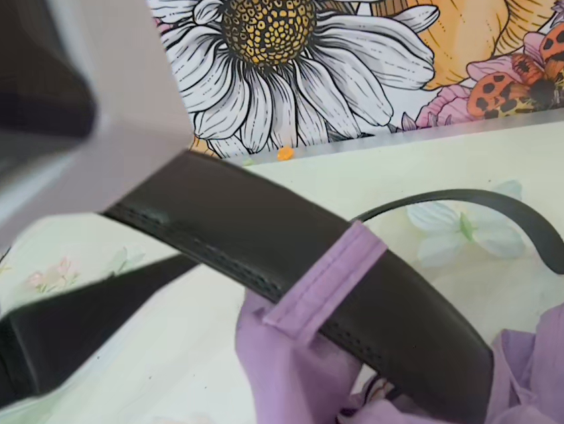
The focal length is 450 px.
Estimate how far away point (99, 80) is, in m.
0.058
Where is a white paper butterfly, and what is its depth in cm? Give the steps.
Location: (455, 226)
Edge pixels: (423, 235), (514, 225)
Size in the image = √((514 - 423)² + (235 - 225)²) = 92 px
Actual size ≈ 7.9 cm
Distance from the camera = focal length × actual size / size in the image = 450 × 7.9 / 92 = 38.6 cm
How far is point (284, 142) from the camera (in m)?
0.562
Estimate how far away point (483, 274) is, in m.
0.373
